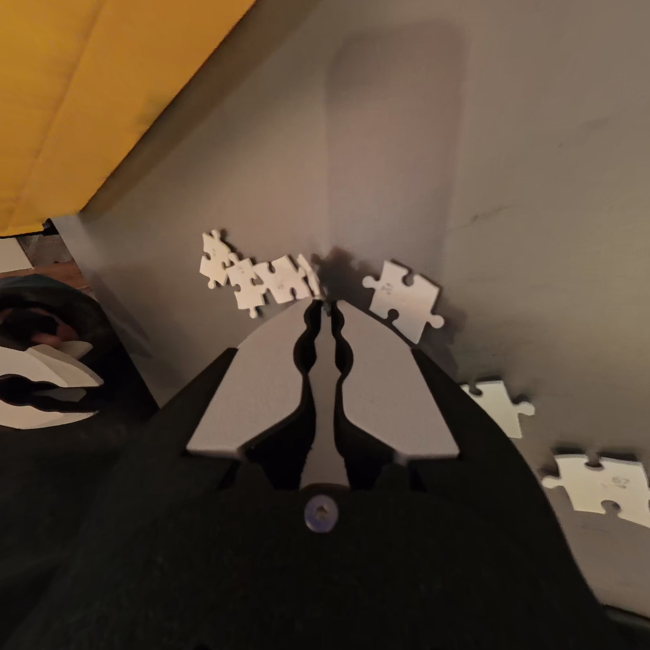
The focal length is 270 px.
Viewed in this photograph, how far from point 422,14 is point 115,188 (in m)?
0.234

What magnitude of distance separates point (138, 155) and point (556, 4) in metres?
0.221

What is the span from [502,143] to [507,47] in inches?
0.96

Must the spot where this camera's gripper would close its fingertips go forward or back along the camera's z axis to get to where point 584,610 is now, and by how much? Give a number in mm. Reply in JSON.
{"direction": "back", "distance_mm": 101}

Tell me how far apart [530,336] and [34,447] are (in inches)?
20.38

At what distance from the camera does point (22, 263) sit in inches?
101.34

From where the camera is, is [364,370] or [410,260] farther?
[410,260]

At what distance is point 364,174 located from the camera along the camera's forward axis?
0.376 ft

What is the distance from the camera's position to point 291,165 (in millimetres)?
130

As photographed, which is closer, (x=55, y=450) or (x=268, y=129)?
(x=268, y=129)

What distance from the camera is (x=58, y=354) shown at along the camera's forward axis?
226 mm

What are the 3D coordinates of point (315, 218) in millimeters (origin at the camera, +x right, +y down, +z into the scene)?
(-5, -52, 134)

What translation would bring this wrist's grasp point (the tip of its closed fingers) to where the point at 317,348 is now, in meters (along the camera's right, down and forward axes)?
(-0.004, 0.025, 0.023)

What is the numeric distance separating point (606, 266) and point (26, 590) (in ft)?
1.848

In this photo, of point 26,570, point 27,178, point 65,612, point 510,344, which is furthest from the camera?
point 26,570

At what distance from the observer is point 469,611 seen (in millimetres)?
39

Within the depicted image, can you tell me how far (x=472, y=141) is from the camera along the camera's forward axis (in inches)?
3.63

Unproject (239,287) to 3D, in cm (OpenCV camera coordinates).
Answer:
(-5.7, -2.5, 18.3)

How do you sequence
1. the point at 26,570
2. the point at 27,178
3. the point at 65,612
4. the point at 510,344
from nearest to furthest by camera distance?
the point at 65,612 < the point at 510,344 < the point at 27,178 < the point at 26,570

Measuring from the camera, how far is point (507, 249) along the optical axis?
98mm

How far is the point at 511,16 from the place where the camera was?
0.255ft

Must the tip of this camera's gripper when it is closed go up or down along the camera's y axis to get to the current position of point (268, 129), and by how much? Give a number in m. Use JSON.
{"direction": "up", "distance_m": 0.082}

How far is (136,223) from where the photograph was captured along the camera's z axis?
0.218 meters

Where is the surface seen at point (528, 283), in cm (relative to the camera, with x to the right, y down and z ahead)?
(7.4, -1.5, 9.9)

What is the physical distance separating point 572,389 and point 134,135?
26.3 cm

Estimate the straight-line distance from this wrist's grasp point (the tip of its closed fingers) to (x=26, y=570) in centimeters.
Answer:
46.5

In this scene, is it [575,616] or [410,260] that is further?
[410,260]
